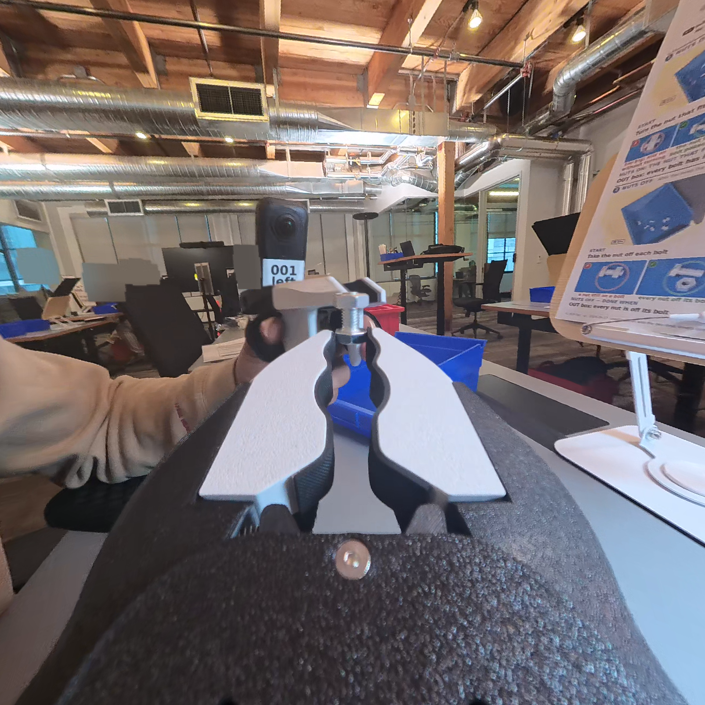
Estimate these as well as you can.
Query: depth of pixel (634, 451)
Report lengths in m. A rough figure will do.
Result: 0.36 m
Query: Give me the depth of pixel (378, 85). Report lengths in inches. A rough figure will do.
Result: 132 in
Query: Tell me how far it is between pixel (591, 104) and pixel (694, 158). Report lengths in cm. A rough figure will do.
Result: 497 cm
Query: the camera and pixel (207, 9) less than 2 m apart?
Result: no
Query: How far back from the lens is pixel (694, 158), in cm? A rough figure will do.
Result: 29 cm
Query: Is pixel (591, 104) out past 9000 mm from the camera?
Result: no
